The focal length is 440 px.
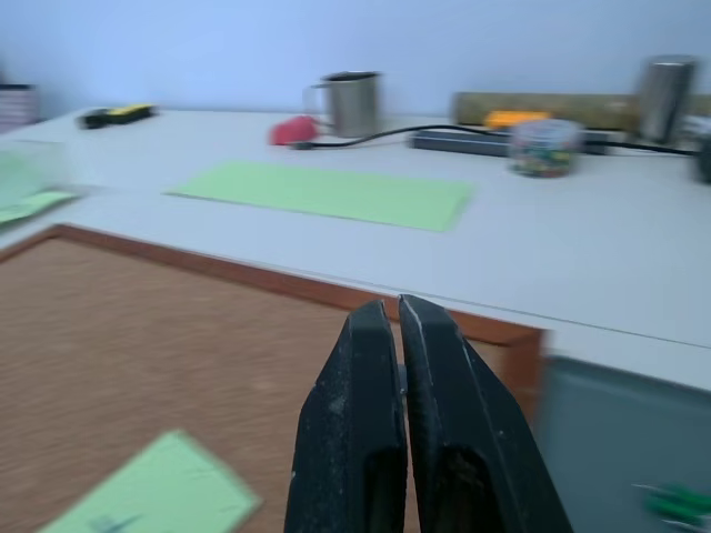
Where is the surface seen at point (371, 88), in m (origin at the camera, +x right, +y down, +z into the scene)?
(0.026, -0.216, 0.515)

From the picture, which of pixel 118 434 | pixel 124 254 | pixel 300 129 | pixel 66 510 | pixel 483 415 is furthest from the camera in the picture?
pixel 300 129

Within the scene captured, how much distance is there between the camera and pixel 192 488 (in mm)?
163

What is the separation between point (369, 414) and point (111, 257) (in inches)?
12.48

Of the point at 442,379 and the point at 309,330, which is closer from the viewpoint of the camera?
the point at 442,379

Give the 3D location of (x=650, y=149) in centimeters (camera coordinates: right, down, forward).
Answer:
(30.3, -12.3, 43.5)

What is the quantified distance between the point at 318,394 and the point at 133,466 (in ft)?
0.471

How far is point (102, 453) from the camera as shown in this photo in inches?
7.05

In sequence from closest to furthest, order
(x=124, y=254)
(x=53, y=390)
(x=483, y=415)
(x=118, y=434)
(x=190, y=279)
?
1. (x=483, y=415)
2. (x=118, y=434)
3. (x=53, y=390)
4. (x=190, y=279)
5. (x=124, y=254)

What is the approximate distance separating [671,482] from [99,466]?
0.216 meters

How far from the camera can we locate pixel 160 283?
284mm

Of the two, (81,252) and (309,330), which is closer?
(309,330)

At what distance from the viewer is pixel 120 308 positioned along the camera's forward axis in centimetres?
26.4

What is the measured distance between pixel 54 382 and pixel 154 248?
12.8cm

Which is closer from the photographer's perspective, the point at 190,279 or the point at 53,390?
the point at 53,390

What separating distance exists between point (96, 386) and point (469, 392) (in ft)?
0.680

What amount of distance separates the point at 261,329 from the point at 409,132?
0.395 meters

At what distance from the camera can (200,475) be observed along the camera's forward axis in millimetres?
167

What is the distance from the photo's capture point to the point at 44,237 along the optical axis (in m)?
0.356

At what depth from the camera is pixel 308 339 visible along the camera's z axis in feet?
0.746

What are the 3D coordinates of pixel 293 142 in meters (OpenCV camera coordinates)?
(-0.068, -0.156, 0.532)

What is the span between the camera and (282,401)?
0.194 m

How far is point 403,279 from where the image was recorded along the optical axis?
0.274 metres
